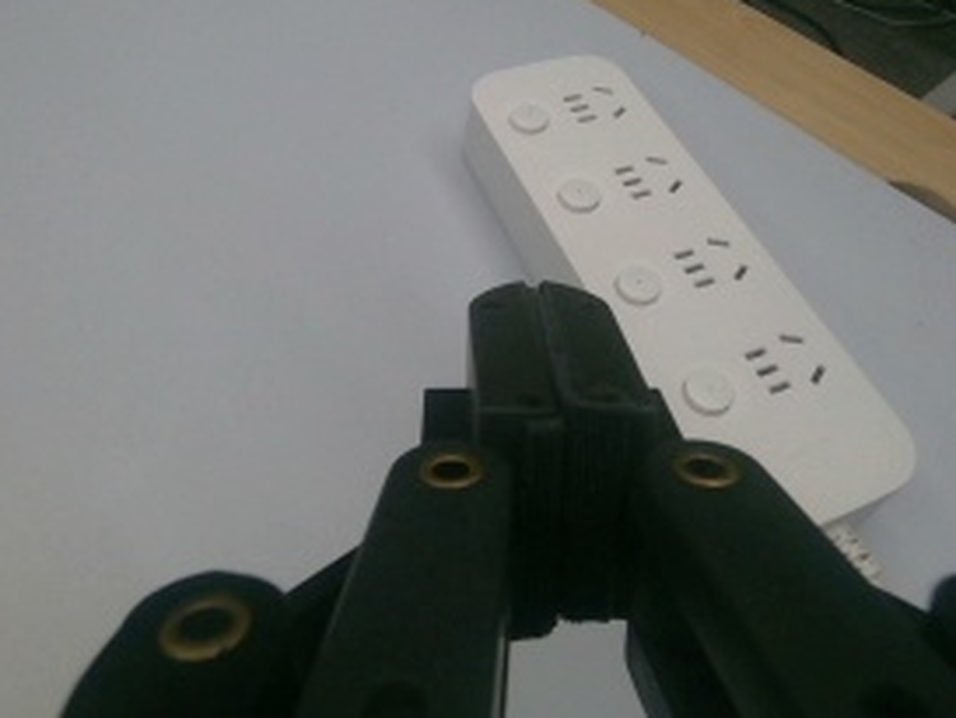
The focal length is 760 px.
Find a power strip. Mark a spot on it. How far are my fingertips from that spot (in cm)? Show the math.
Where the fingertips would meet: at (510, 341), depth ≈ 11.2 cm
Power strip: at (625, 225), depth ≈ 26.1 cm
Forward = object depth - fingertip depth = 26.1 - 11.2 = 14.9 cm
Right of the fingertips ≈ 5.1 cm
Down from the fingertips ≈ -3.1 cm
Distance = √(forward² + right² + down²) = √(14.9² + 5.1² + (-3.1)²) = 16.1 cm
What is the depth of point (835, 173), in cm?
32.9
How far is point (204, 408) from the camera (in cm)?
24.6
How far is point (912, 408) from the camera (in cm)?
26.3
